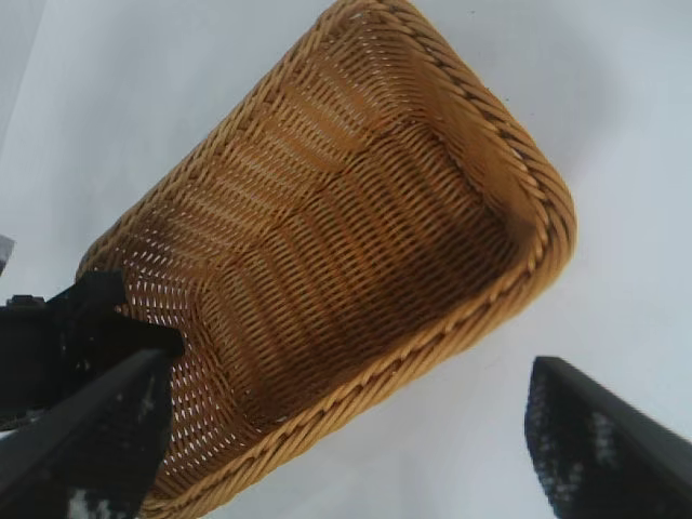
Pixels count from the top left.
How far is the surface at (187, 112) from where the picture was taken? Round it. Answer: Roughly 19 in from the viewpoint.
Depth to the surface at (599, 94), please. Round it. Answer: Roughly 12 in from the viewpoint.
The surface at (316, 304) is how far from the camera? Round it. Answer: I'd estimate 14 in.
Need depth of the surface at (389, 191) from the camera. Round it. Answer: Approximately 14 in.
